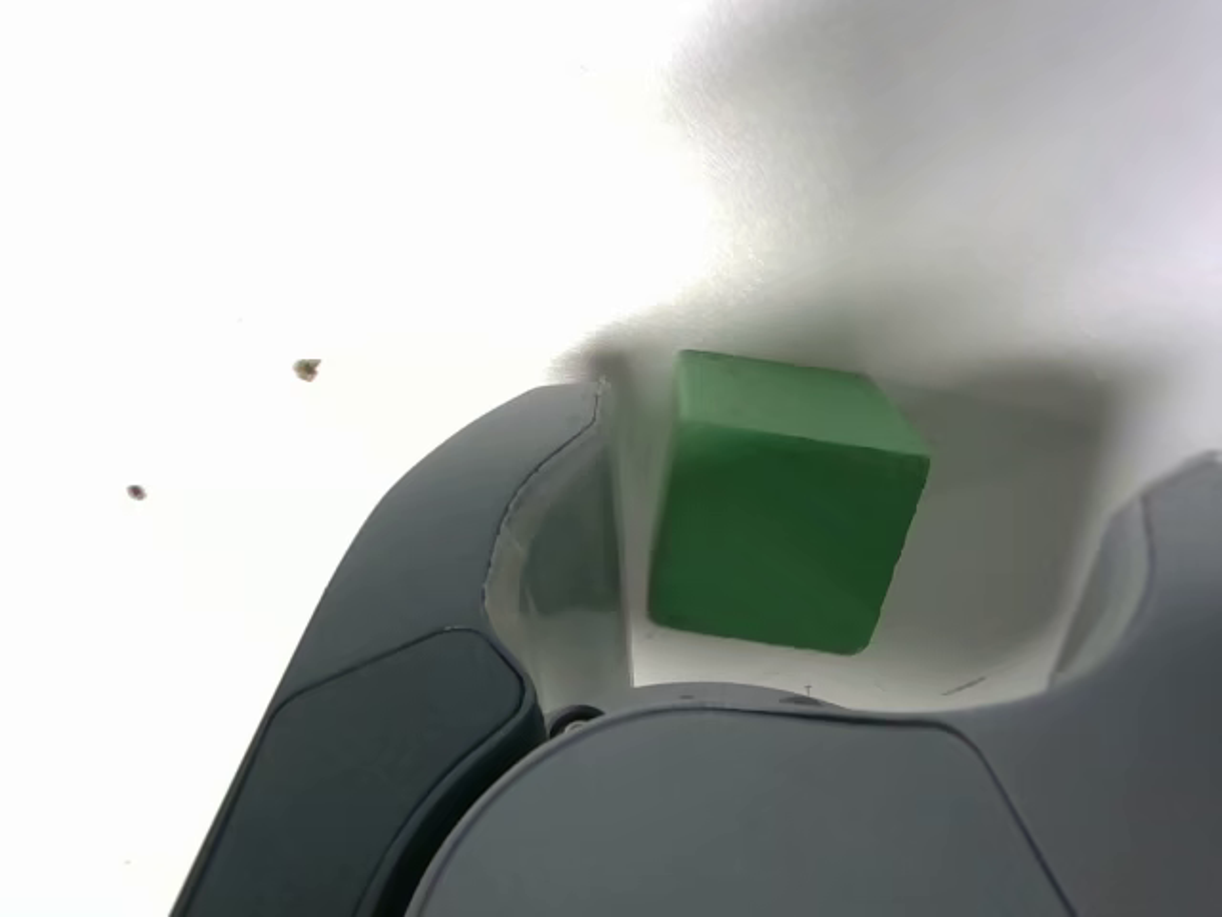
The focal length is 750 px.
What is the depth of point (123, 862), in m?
0.237
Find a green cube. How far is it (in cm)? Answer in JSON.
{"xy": [785, 503], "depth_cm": 12.2}
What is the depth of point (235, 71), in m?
0.139
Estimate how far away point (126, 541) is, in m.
0.185
